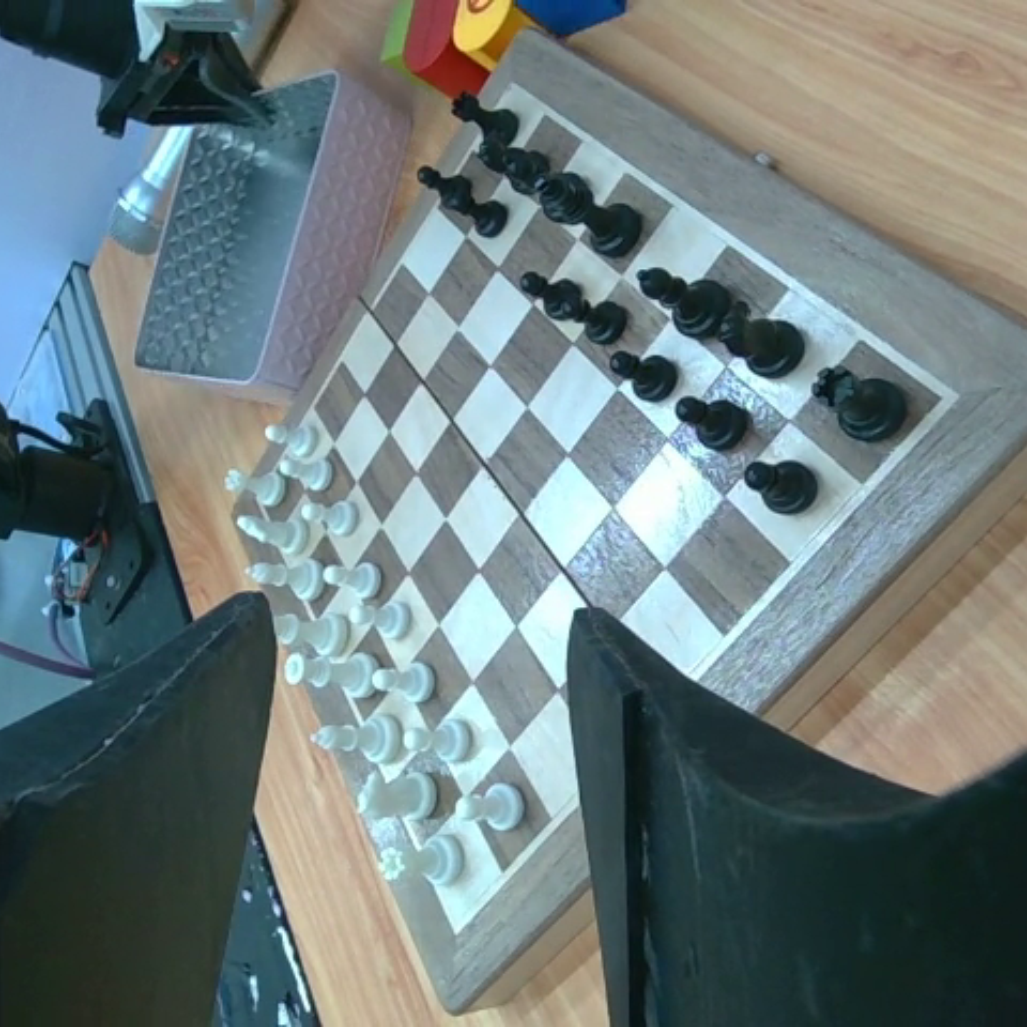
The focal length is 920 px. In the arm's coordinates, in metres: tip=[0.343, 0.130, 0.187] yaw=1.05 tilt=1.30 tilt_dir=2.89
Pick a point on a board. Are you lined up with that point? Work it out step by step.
Board: pixel (760, 593)
Spot straight below the gripper: (850, 700)
Offset right in the image ≈ -0.012 m
Offset up in the image ≈ 0.030 m
Image right, in the arm's axes = (cos(yaw), sin(yaw)) = (cos(1.05), sin(1.05)) = (0.498, 0.867)
Image up, in the arm's axes = (-sin(yaw), cos(yaw)) = (-0.867, 0.498)
Move = offset right · image right + offset up · image up = -0.012 · (0.498, 0.867) + 0.030 · (-0.867, 0.498) = (-0.032, 0.005) m
Target = tip + move = (0.343, 0.130) + (-0.032, 0.005) = (0.311, 0.135) m
Distance to move = √((-0.032)² + 0.005²) = 0.032 m
Lined up (within 0.02 m)? 0.032 ≥ 0.02, so no
